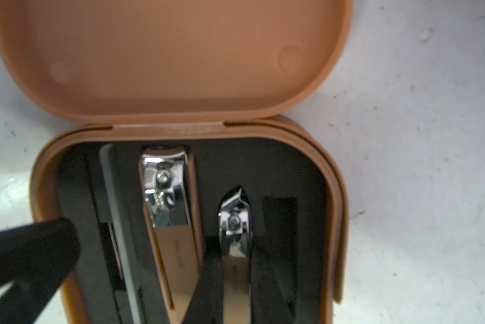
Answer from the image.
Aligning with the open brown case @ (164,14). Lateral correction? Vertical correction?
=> 0.023 meters left and 0.085 meters up
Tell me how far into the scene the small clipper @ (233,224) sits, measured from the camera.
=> 0.084 meters
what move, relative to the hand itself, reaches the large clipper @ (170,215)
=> 0.023 meters left, 0.027 meters up and 0.002 meters back
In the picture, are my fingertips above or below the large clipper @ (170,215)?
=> below
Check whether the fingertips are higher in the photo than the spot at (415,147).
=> no
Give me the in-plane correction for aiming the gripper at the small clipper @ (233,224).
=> 0.001 meters left and 0.022 meters up
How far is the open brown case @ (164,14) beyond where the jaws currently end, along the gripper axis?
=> 0.020 meters
